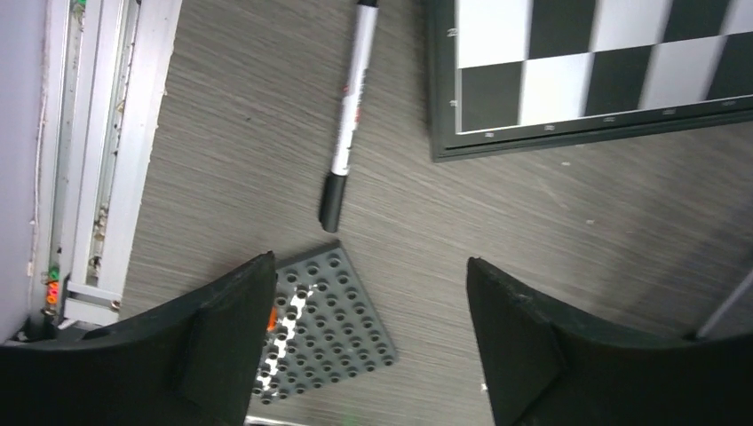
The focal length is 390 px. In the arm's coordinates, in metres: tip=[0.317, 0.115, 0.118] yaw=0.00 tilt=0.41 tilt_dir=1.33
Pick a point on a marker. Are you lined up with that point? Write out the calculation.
Marker: pixel (333, 193)
Going straight down, the gripper lands at: (355, 166)
Gap right in the image ≈ -0.015 m
Gap up in the image ≈ -0.014 m
Image right, in the arm's axes = (cos(yaw), sin(yaw)) = (cos(0.00), sin(0.00)) = (1.000, 0.000)
Image up, in the arm's axes = (-sin(yaw), cos(yaw)) = (0.000, 1.000)
Move = gap right * image right + gap up * image up = -0.015 * (1.000, 0.000) + (-0.014) * (0.000, 1.000) = (-0.015, -0.014) m
New position = tip + move = (0.317, 0.115) + (-0.015, -0.014) = (0.302, 0.101) m
Distance to move = sqrt((-0.015)^2 + (-0.014)^2) = 0.021 m
Lined up (within 0.02 m)? 0.021 >= 0.02, so no
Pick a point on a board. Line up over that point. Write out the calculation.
Board: pixel (558, 73)
Going straight down, the gripper lands at: (355, 166)
Gap right in the image ≈ 0.108 m
Gap up in the image ≈ 0.058 m
Image right, in the arm's axes = (cos(yaw), sin(yaw)) = (cos(0.00), sin(0.00)) = (1.000, 0.000)
Image up, in the arm's axes = (-sin(yaw), cos(yaw)) = (0.000, 1.000)
Move = gap right * image right + gap up * image up = 0.108 * (1.000, 0.000) + 0.058 * (0.000, 1.000) = (0.108, 0.058) m
New position = tip + move = (0.317, 0.115) + (0.108, 0.058) = (0.425, 0.173) m
Distance to move = sqrt(0.108^2 + 0.058^2) = 0.123 m
Lined up before moving (within 0.02 m)? 0.123 >= 0.02, so no
